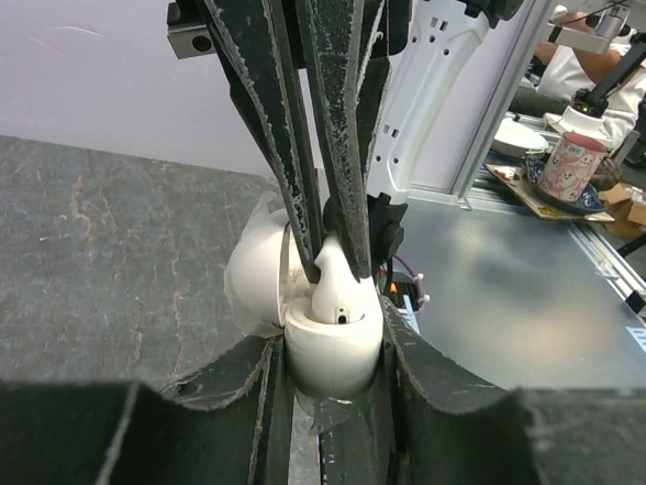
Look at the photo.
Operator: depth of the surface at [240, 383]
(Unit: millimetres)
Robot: Somewhere near 78 millimetres.
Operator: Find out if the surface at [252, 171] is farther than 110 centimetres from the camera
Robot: nope
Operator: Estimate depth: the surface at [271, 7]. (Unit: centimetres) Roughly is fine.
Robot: Depth: 9 centimetres.
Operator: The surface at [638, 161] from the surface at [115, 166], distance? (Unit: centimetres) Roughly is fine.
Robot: I'd say 431 centimetres.
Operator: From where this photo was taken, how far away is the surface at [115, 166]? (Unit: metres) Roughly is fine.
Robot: Roughly 0.67 metres.
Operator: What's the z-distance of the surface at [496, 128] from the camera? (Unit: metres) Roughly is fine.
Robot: 0.74 metres, roughly.
